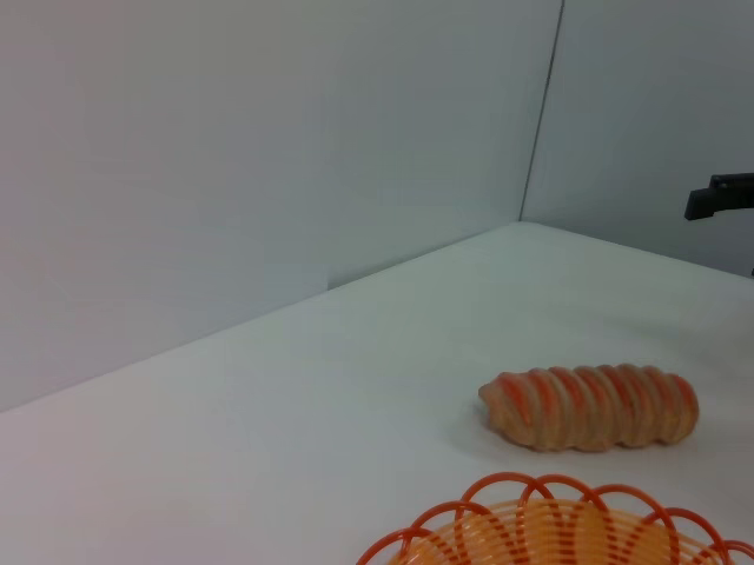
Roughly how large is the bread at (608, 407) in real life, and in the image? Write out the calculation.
Actual size ≈ 13.1 cm
Edge pixels: (488, 414), (697, 403)
Size in the image = √((697 - 488)² + (414 - 403)²) = 209 px
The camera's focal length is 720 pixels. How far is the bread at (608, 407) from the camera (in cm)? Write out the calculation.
Distance = focal length × actual size / size in the image = 720 × 13.1 / 209 = 45.1 cm
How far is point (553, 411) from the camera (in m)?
0.42
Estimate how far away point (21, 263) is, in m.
0.40
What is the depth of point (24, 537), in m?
0.33
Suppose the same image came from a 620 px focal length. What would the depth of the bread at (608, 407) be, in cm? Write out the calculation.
Distance = focal length × actual size / size in the image = 620 × 13.1 / 209 = 38.9 cm
